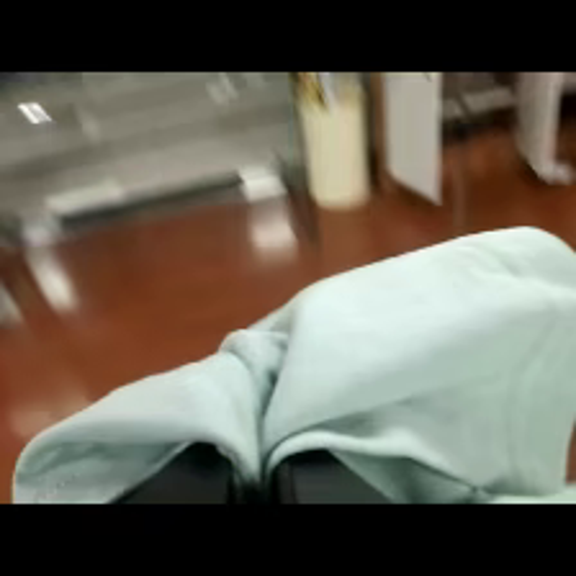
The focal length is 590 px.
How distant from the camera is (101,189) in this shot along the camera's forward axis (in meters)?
1.226

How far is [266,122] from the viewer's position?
1167 mm

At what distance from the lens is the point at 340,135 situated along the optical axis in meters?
1.000

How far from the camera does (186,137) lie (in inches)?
46.41

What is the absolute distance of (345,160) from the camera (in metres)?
1.032

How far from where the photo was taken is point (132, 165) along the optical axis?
3.938ft

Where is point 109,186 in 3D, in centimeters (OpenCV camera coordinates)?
(-29.3, -27.8, 122.6)

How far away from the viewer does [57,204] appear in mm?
1228

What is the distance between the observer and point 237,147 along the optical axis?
1.196m

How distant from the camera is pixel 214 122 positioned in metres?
1.165
